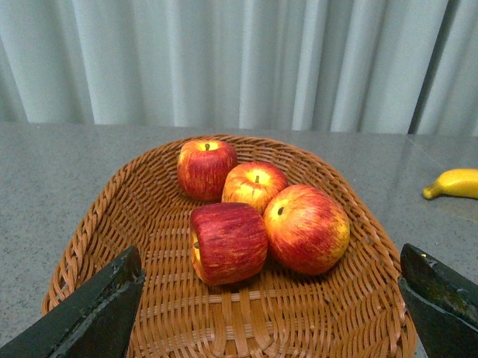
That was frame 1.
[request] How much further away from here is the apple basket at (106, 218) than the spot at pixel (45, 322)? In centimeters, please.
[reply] about 19.6cm
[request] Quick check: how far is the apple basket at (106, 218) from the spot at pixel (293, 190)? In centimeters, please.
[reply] about 16.1cm
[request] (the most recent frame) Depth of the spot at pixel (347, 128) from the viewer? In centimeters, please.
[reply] about 64.2cm
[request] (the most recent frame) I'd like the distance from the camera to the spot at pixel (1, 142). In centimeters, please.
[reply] about 55.0cm
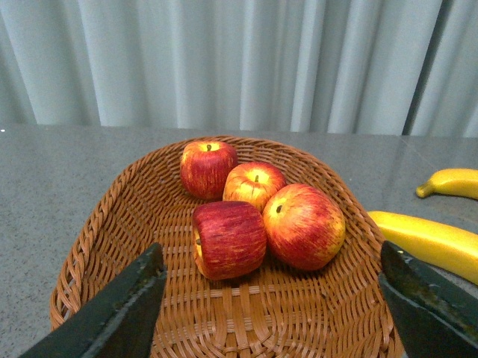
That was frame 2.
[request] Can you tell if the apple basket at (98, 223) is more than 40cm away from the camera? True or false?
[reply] false
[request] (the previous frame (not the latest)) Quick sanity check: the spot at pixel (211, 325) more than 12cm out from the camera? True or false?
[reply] true
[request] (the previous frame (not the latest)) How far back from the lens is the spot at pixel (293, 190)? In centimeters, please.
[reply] about 26.2cm
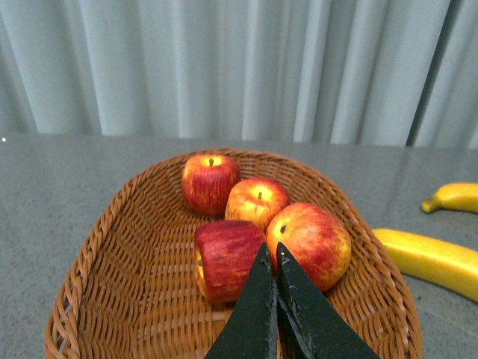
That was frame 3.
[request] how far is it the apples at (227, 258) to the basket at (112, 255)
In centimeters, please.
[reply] about 10.2cm
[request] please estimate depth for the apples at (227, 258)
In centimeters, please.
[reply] about 22.5cm
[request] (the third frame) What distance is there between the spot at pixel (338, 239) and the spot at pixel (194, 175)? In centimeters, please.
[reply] about 16.4cm
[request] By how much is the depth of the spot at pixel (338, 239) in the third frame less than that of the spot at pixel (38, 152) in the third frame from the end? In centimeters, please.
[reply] 28.3cm
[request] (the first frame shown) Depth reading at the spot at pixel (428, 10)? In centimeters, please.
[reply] about 53.0cm
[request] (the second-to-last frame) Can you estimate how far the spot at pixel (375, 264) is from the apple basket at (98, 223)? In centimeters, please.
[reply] about 22.0cm
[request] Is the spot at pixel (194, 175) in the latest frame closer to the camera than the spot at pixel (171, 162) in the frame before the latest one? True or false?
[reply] true
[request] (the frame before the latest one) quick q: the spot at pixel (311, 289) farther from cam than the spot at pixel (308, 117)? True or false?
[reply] false
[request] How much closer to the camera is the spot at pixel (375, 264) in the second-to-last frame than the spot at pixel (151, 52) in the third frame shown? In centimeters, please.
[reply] 35.8cm
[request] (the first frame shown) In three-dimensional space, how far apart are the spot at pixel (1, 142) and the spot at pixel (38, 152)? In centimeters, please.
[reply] about 9.9cm
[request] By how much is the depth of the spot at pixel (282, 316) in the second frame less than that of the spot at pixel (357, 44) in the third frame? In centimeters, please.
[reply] 30.8cm
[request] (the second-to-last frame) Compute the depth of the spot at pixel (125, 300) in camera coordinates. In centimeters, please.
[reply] about 7.6cm
